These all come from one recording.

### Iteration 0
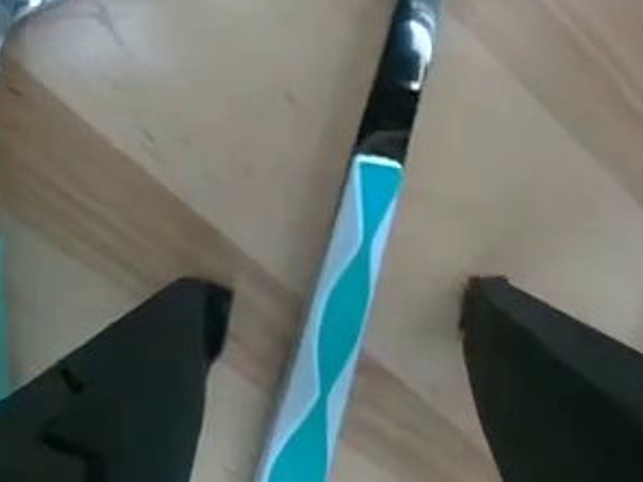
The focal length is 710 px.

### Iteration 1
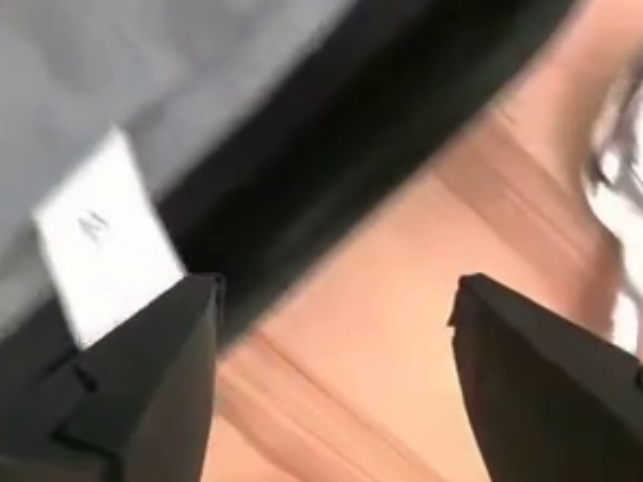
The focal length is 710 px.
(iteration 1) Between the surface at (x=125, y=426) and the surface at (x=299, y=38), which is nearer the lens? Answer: the surface at (x=125, y=426)
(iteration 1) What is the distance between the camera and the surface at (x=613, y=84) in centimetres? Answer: about 16.7 centimetres
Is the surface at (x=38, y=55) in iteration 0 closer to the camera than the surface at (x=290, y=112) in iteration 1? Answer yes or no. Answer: yes
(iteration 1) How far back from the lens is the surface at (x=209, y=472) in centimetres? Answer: about 18.6 centimetres
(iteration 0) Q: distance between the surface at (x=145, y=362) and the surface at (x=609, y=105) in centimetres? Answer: about 6.6 centimetres
